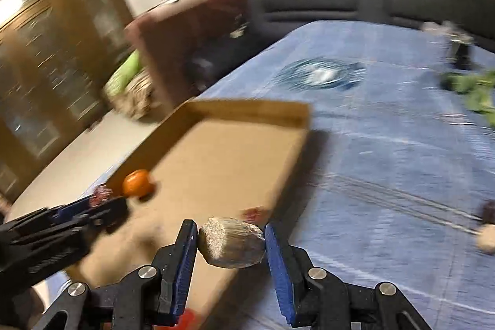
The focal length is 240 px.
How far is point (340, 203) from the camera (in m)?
0.208
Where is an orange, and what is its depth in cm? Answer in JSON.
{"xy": [137, 184], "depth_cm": 27.8}
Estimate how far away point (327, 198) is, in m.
0.216
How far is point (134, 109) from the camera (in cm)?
209.8
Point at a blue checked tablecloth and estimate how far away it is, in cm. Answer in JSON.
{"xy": [408, 137], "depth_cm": 22.5}
